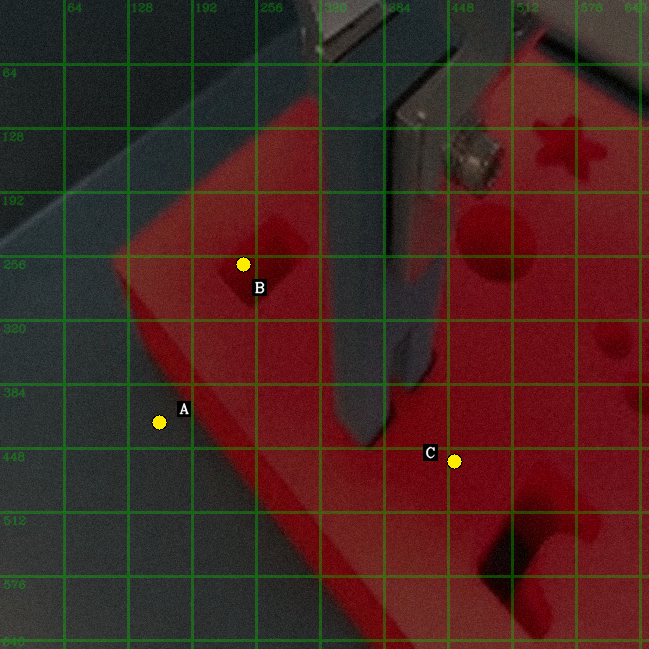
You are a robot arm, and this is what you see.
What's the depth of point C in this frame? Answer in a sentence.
It's roughly 19.2 centimeters from the lens.
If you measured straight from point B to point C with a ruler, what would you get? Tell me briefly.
roughly 11.4 centimeters
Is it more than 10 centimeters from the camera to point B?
yes
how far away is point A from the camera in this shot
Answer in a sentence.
It's 26.2 centimeters away.
